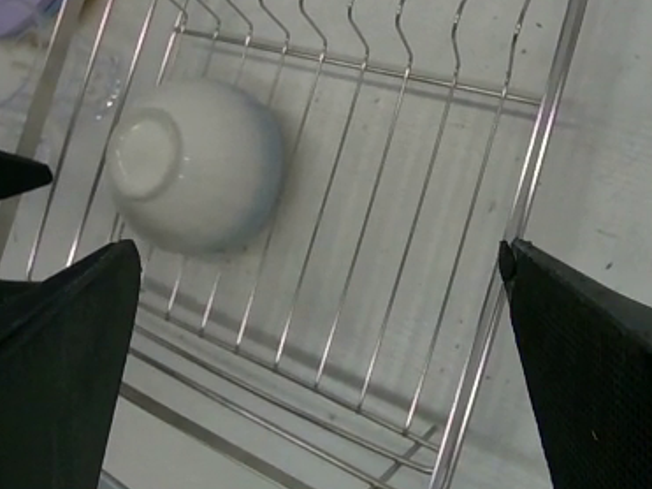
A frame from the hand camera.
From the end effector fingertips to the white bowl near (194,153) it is 0.26 metres.
